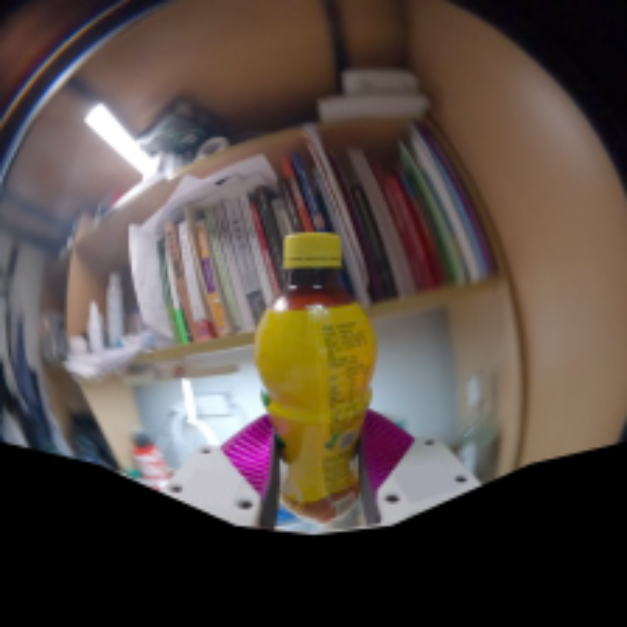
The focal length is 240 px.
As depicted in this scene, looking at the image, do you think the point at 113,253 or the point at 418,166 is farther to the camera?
the point at 113,253

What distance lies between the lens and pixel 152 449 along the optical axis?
532 millimetres

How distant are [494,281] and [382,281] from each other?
18.6 cm

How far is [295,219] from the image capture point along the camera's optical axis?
383 mm

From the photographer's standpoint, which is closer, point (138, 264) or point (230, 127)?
point (138, 264)

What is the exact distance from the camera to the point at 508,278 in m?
0.29

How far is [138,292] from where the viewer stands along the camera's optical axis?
380 millimetres

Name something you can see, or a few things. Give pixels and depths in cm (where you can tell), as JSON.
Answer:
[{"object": "yellow bottle", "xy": [314, 379]}, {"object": "pale shelf board", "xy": [191, 356], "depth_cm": 36.1}, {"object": "lit ceiling lamp", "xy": [118, 135]}, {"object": "wooden bookshelf", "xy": [421, 292]}]

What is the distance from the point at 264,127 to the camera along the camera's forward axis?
47.4cm

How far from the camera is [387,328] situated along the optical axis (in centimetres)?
65.5

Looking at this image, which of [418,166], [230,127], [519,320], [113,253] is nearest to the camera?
[519,320]

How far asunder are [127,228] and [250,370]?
21.62 inches

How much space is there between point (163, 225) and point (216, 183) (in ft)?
0.52

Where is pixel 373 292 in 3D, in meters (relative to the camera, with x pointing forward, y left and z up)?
(0.341, -0.083, 0.028)

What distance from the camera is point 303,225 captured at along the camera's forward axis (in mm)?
374

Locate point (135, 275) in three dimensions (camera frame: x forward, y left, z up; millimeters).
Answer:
(388, 359, 73)

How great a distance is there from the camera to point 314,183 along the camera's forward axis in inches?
14.45

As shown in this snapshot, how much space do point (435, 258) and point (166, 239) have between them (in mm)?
497
